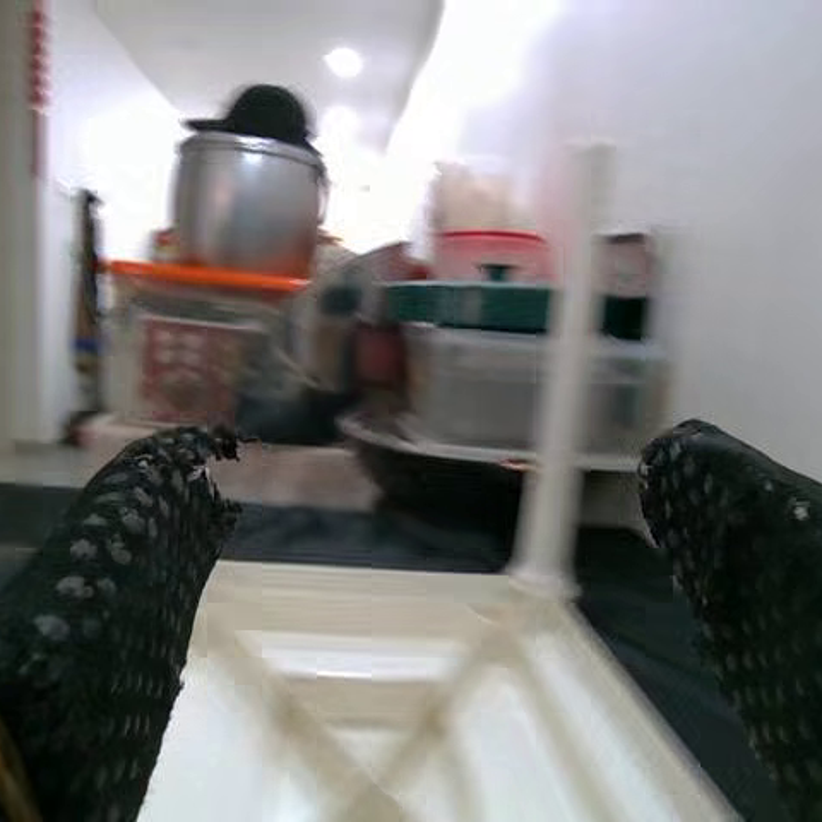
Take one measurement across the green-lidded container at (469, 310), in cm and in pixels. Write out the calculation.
Real size ≈ 5.1 cm
Edges: (468, 327), (471, 282)
Size in the image = √((471 − 468)² + (327 − 282)²) = 45 px
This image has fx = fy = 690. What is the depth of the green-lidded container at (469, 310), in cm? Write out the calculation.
Distance = focal length × real size / size in the image = 690 × 5.1 / 45 = 78.2 cm
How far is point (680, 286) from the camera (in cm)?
77.1
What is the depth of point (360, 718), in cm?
39.9
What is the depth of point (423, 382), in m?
0.847
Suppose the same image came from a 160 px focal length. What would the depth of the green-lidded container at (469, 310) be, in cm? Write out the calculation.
Distance = focal length × real size / size in the image = 160 × 5.1 / 45 = 18.1 cm
